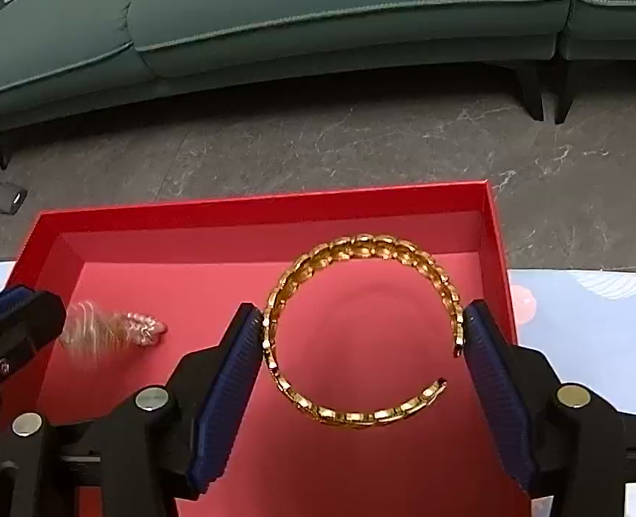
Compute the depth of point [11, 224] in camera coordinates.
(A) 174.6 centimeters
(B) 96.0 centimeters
B

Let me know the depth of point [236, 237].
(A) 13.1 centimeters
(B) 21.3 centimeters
B

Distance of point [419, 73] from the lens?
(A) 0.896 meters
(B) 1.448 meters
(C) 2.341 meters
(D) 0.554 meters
A

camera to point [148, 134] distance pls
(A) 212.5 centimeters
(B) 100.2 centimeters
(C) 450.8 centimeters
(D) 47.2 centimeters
B

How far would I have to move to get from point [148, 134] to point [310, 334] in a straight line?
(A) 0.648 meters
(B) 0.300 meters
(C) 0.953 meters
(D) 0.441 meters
C

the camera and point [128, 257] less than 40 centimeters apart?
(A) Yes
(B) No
A

